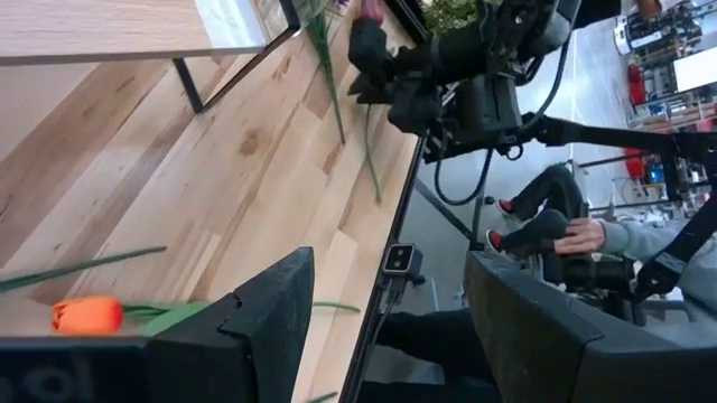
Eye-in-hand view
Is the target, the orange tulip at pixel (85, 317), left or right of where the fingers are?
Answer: left
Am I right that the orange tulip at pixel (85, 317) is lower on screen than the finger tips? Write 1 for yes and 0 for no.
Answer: 1
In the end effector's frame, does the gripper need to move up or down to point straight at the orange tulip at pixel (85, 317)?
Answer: down
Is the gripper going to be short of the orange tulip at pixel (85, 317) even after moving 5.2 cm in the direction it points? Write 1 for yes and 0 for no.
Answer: 1
